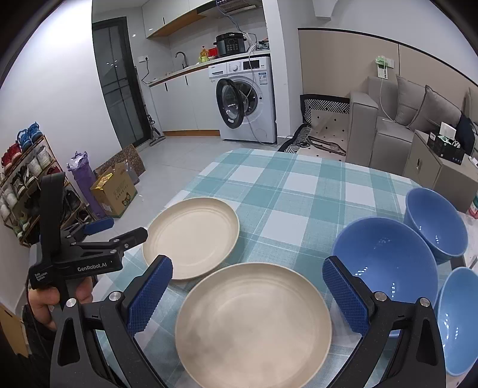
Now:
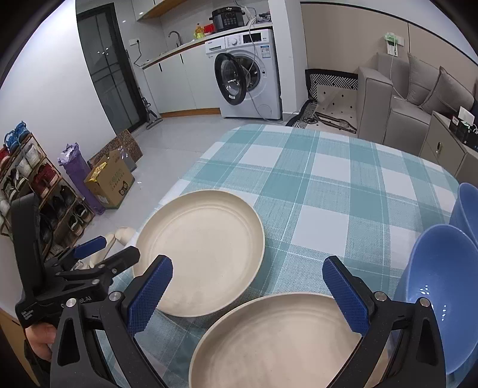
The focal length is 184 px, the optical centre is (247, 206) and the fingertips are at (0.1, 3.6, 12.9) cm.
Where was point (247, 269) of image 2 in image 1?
[225, 251]
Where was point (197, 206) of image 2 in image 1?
[194, 209]
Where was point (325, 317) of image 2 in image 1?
[280, 285]
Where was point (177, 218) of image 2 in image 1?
[178, 217]
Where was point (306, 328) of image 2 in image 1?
[265, 292]
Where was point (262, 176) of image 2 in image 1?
[245, 189]
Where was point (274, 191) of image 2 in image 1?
[252, 200]
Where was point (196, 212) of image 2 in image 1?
[193, 213]
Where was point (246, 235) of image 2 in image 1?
[227, 229]
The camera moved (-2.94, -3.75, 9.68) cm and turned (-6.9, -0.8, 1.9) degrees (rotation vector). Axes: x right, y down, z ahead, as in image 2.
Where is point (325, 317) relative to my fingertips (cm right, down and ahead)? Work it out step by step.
In image 1: (280, 285)
Lens distortion: too large to triangulate
Depth by eye ≈ 15.5 cm
Right of the camera ≈ 8.2 cm
Down from the camera ≈ 11.7 cm
Offset = (right, down, depth) - fingertips = (8.2, 11.7, 15.5) - (0.1, 3.6, 12.9) = (8.1, 8.1, 2.6) cm
Between the fingers? no
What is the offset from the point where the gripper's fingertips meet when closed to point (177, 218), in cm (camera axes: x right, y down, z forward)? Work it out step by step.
In image 1: (178, 217)
Lens distortion: small
Without the rotation = (178, 217) rotated by (6.9, 0.8, -1.9) degrees = (181, 197)
Parallax in y = 197 - 218 = -21 px
Pixels from centre = 197 - 206 = -9 px
Depth = (focal length · move down - pixels from centre · move ahead) / parallax = (184 · (-3.75) - (-9) · 9.68) / (-21) = (-690 - (-87.12)) / (-21) = -602.88 / (-21) = 28.7 cm
Right of the camera ≈ -11.5 cm
Down from the camera ≈ 1.9 cm
Offset = (right, down, depth) - fingertips = (-11.5, 1.9, 28.7) - (0.1, 3.6, 12.9) = (-11.6, -1.7, 15.8) cm
Between the fingers? no
